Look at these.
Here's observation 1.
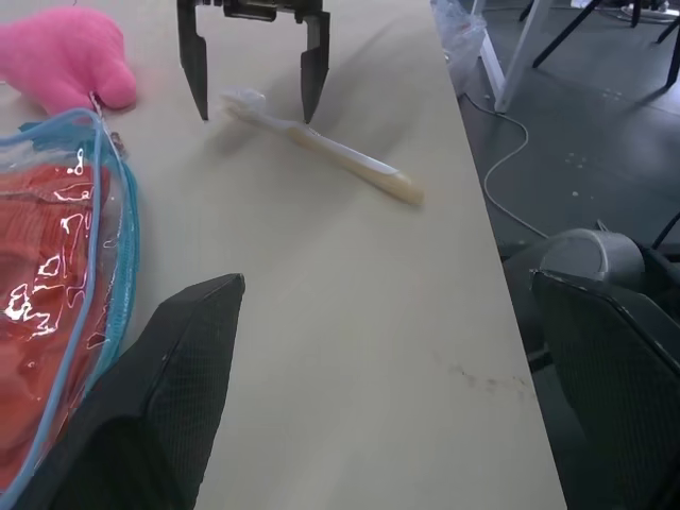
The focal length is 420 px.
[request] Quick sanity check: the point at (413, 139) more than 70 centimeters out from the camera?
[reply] Nope.
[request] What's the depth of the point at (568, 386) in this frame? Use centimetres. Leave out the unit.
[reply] 8.5
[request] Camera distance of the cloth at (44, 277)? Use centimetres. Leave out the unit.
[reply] 21.9
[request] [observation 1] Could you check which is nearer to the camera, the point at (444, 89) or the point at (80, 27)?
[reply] point at (80, 27)
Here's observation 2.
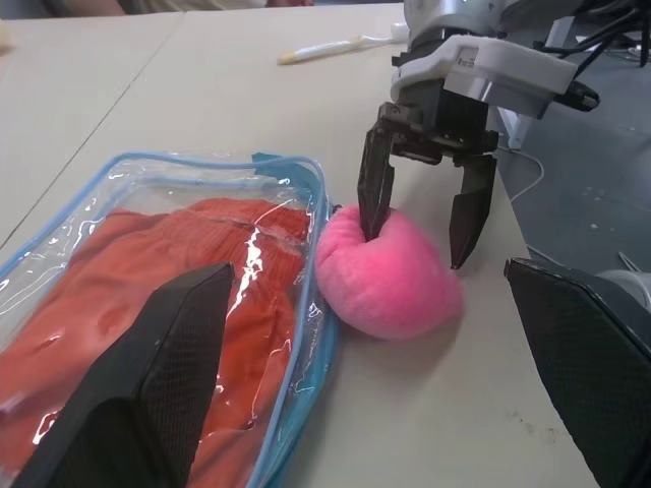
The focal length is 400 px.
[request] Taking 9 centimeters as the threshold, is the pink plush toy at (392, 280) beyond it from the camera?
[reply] Yep.
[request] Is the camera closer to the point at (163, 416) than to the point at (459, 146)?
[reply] Yep.
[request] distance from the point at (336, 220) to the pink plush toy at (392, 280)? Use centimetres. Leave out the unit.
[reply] 5.7
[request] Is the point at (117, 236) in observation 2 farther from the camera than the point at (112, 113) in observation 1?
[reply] Nope.
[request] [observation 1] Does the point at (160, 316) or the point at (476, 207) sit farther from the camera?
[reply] point at (476, 207)
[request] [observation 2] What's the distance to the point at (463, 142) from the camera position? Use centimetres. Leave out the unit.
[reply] 23.8
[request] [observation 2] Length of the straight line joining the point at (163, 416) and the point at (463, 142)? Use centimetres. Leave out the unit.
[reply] 22.5
